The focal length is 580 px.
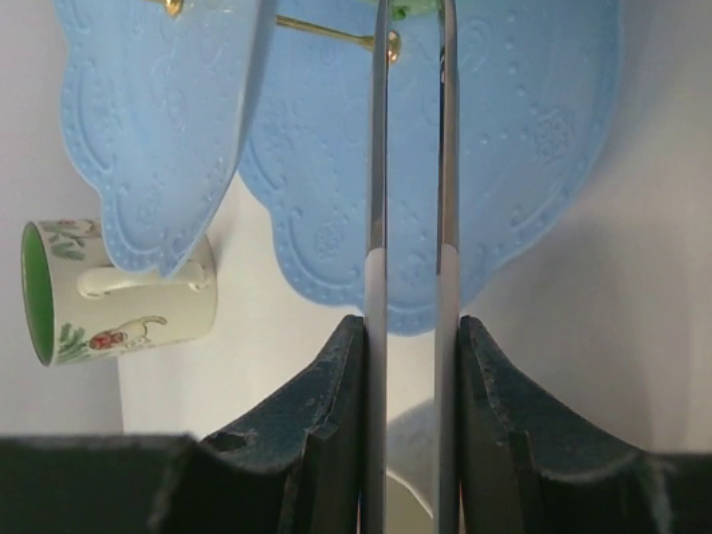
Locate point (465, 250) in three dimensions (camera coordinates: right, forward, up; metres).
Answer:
(0.045, 0.233, 0.007)

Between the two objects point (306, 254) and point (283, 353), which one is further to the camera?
point (283, 353)

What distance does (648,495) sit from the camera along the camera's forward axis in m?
0.04

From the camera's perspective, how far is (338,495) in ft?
0.26

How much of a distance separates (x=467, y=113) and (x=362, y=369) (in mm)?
154

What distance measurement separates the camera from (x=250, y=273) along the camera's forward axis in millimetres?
410

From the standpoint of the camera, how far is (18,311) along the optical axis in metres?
0.69

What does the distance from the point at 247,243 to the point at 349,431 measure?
33.0cm

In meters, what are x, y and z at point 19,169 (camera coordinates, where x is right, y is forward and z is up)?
(-0.367, 0.675, 0.107)

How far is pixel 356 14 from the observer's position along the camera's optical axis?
0.27 metres

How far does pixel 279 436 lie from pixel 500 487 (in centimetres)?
2.9

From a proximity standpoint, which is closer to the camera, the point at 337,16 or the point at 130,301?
the point at 337,16

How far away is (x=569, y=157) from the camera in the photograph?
0.604 ft

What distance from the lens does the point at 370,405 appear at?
115 millimetres

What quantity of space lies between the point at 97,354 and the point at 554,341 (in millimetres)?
337

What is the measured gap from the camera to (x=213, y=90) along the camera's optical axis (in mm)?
181

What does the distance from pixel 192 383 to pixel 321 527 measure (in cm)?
47.2

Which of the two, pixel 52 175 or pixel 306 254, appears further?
pixel 52 175

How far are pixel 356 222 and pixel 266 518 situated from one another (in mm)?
257

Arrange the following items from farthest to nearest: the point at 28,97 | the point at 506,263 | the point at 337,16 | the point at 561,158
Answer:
the point at 28,97, the point at 337,16, the point at 506,263, the point at 561,158

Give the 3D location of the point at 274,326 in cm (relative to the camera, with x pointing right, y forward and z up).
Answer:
(-5.2, 38.9, -3.9)

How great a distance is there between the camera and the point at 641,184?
18.1 cm

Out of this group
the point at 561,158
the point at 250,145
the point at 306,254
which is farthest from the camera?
the point at 250,145
